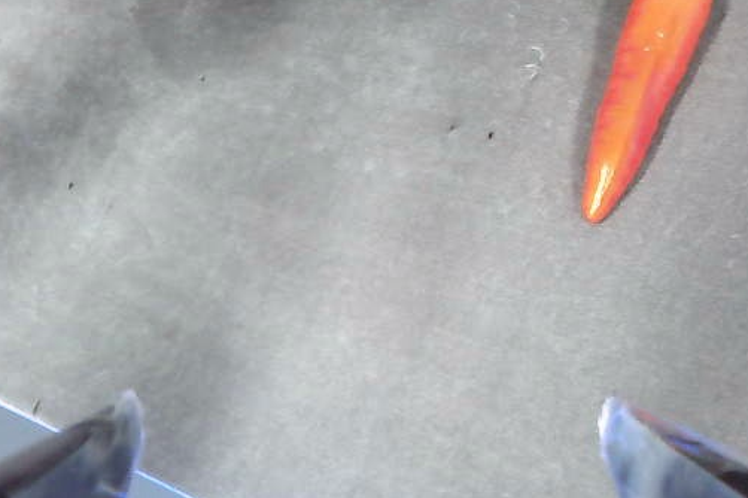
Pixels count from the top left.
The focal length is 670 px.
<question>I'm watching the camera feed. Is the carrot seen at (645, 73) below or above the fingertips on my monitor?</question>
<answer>above</answer>
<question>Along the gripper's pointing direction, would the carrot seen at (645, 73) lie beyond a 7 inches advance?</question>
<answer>yes</answer>
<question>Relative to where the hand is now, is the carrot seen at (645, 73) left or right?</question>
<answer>right</answer>
